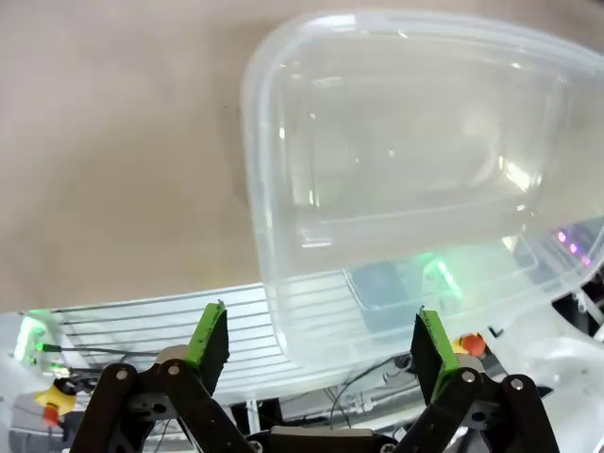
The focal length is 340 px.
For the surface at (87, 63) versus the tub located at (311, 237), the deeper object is the tub located at (311, 237).
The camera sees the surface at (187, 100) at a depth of 201 millimetres.
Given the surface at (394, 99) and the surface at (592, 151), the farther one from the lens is the surface at (592, 151).
